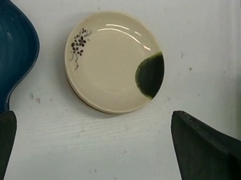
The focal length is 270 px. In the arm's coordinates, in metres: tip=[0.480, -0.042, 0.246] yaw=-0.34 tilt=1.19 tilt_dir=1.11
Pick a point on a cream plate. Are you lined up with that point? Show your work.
Cream plate: pixel (112, 62)
Where the gripper would land if lowered vertically: (49, 147)
Offset right in the image ≈ 0.083 m
Offset up in the image ≈ 0.122 m
Image right, in the arm's axes = (cos(yaw), sin(yaw)) = (cos(-0.34), sin(-0.34)) = (0.943, -0.333)
Image up, in the arm's axes = (-sin(yaw), cos(yaw)) = (0.333, 0.943)
Move = offset right · image right + offset up · image up = 0.083 · (0.943, -0.333) + 0.122 · (0.333, 0.943) = (0.119, 0.087) m
Target = tip + move = (0.480, -0.042) + (0.119, 0.087) = (0.599, 0.045) m
Length of the move = √(0.119² + 0.087²) = 0.147 m
Lined up (within 0.02 m)? 0.147 ≥ 0.02, so no
